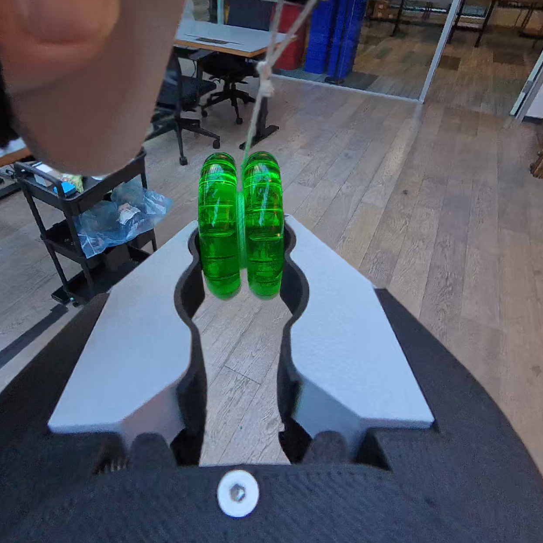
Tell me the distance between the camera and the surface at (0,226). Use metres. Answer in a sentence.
The camera sees the surface at (0,226) at a depth of 1.93 meters.

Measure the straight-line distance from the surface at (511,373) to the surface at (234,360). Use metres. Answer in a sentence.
The distance from the surface at (511,373) to the surface at (234,360) is 1.13 meters.

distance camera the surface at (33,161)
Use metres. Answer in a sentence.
Measured from the camera, the surface at (33,161) is 1.15 meters away.

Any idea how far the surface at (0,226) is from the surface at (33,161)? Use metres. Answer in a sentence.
The distance separating the surface at (0,226) and the surface at (33,161) is roughly 1.09 meters.

